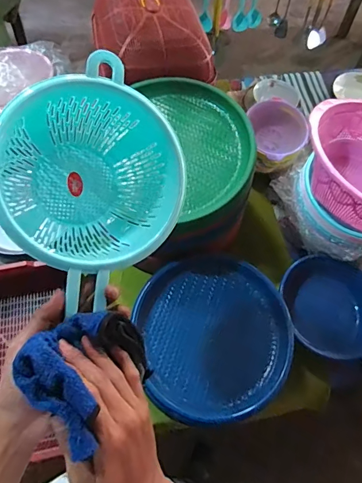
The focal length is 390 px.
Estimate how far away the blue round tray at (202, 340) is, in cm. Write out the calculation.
Edge pixels: (212, 255), (212, 425)
Physical size ~ 38.2 cm
Apparent size = 425 - 255 = 170 px
Depth = focal length * physical size / apparent size = 390 * 38.2 / 170 = 87.6 cm
